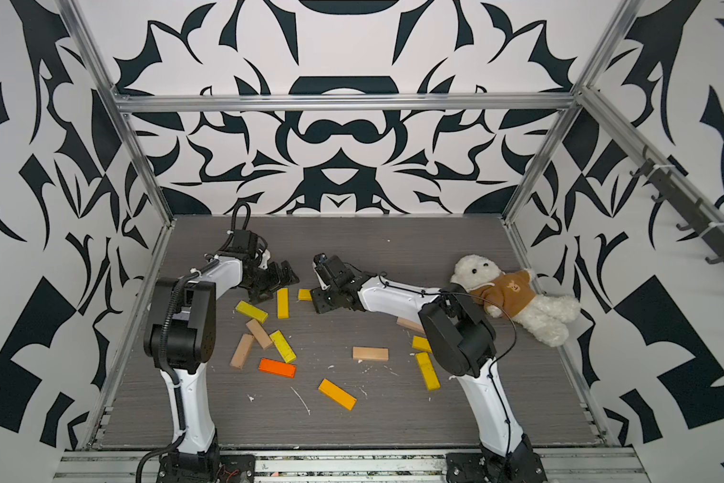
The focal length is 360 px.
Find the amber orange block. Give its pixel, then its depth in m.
(339, 396), 0.853 m
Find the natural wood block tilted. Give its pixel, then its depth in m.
(257, 330), 0.958 m
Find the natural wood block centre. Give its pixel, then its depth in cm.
(358, 352), 91.8 cm
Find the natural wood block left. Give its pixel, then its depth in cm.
(239, 358), 90.6 cm
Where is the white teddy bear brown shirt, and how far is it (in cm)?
(545, 318), 90.6 cm
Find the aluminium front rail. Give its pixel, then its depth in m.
(571, 471), 0.773 m
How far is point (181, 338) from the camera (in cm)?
54.4
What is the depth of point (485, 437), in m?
0.66
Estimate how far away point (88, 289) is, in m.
0.88
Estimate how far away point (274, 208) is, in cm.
125.7
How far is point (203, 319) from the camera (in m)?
0.55
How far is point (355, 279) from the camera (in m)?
0.78
